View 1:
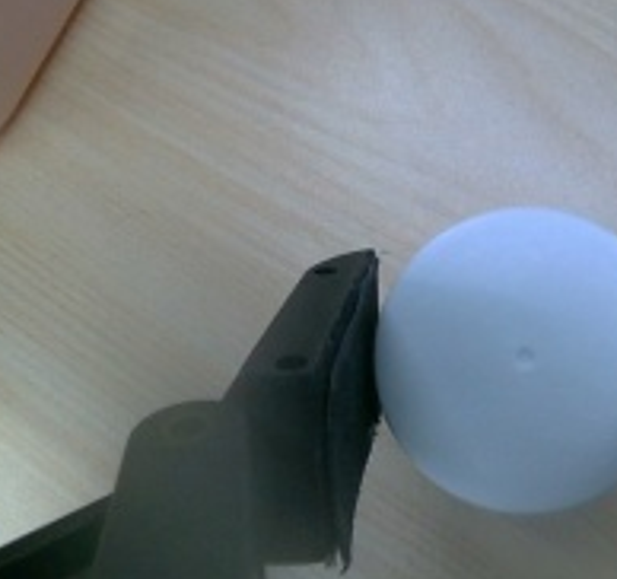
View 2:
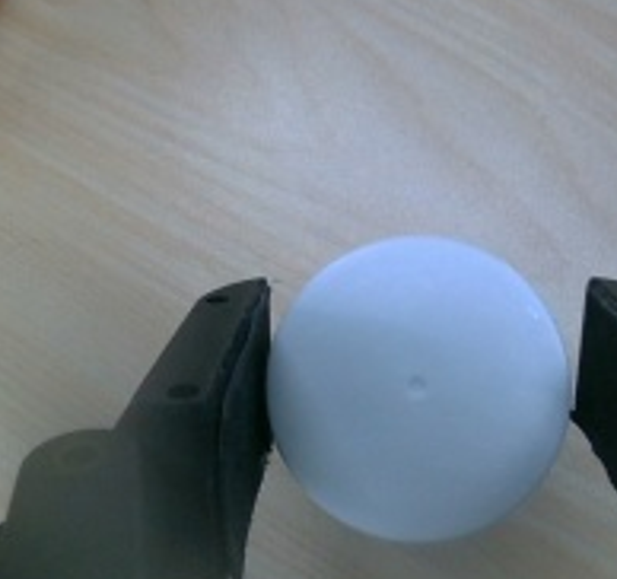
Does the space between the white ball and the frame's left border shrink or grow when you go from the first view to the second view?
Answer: shrink
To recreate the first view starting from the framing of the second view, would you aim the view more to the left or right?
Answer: left
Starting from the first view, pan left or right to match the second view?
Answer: right
